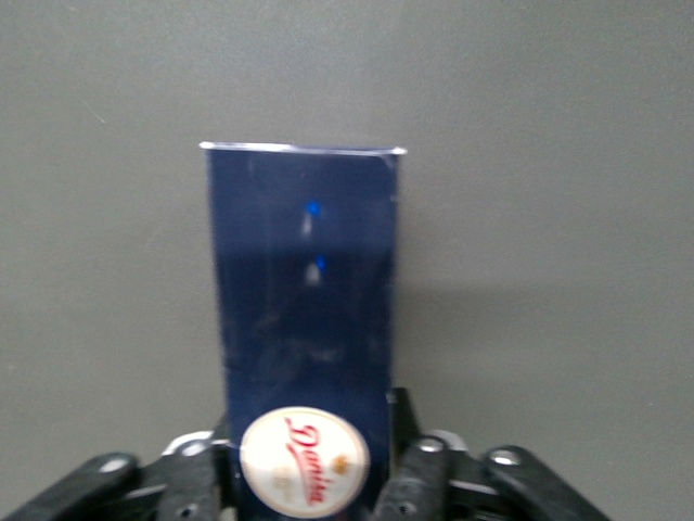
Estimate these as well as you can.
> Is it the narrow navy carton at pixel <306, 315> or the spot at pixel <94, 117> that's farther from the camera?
The spot at pixel <94, 117>
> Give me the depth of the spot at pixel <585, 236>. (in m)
0.216 metres
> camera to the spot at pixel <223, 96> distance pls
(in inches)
8.0 inches
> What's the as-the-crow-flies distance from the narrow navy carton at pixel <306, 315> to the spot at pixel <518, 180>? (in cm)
15.5 centimetres
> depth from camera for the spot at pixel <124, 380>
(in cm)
23.7 centimetres
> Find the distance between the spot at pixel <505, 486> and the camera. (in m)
0.095 metres
